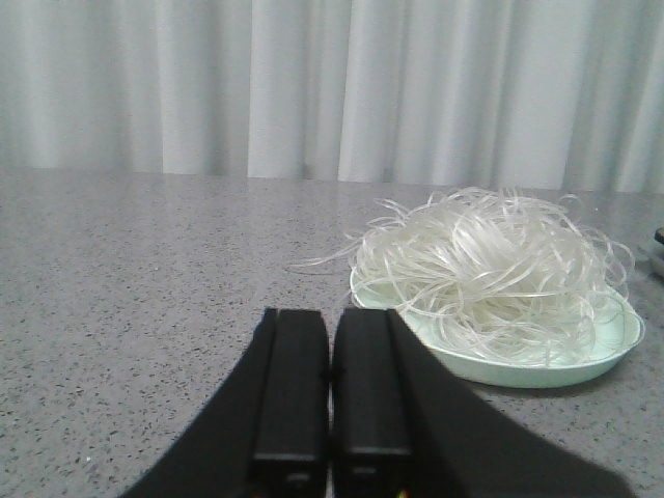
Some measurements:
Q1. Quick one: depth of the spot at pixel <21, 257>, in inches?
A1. Approx. 16in

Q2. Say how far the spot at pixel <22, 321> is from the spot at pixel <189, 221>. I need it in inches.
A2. Approx. 8in

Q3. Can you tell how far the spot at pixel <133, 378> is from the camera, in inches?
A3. Approx. 11in

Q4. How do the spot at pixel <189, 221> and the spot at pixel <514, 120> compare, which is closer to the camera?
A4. The spot at pixel <189, 221>

